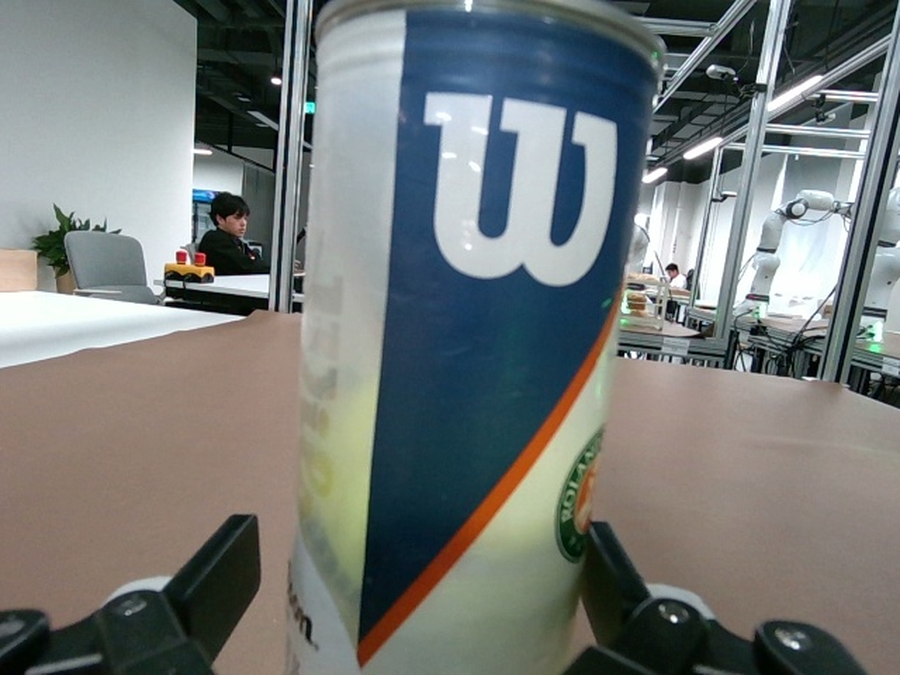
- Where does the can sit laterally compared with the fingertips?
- Right by 0.6 in.
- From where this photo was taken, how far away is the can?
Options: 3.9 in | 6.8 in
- 3.9 in
